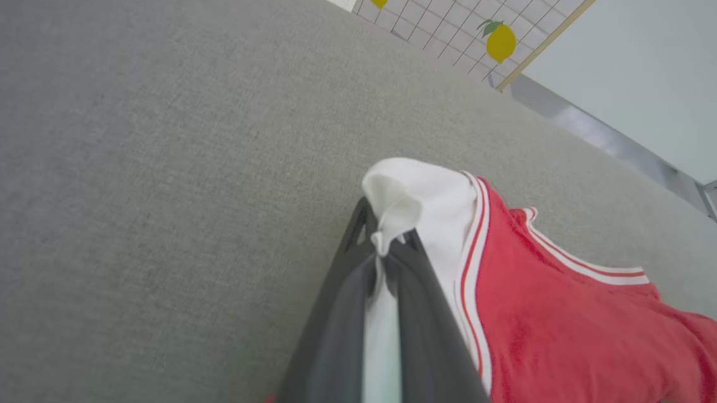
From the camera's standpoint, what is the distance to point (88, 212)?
5.78 inches

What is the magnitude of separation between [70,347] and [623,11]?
4.016ft

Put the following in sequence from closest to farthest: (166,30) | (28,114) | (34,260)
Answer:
(34,260), (28,114), (166,30)

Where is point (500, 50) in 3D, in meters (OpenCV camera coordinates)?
(0.371, -0.397, 0.770)

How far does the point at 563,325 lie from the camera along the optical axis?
0.664 feet

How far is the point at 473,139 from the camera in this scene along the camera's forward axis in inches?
10.86

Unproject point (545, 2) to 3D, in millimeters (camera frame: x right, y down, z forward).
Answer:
(425, -455, 649)

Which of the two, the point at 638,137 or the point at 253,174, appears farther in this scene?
the point at 638,137

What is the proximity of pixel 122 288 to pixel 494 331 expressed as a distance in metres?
0.199

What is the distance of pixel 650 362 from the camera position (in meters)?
0.199

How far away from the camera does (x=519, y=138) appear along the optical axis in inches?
12.27

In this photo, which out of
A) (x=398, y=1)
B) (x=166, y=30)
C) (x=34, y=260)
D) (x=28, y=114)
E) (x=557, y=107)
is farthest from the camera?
(x=557, y=107)

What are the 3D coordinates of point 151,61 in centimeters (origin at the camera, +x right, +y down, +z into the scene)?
(-13.1, -8.9, 19.0)

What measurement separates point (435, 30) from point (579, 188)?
620mm

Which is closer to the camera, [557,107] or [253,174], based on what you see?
[253,174]

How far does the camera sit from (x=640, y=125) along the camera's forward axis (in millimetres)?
1069

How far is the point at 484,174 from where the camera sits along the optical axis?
0.850 feet

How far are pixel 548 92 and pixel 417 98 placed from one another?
40.71 inches

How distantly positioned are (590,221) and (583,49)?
90.0 centimetres

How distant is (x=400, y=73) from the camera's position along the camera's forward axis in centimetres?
28.2

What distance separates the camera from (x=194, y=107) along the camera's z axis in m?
0.187

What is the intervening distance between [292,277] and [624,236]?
34.3 cm
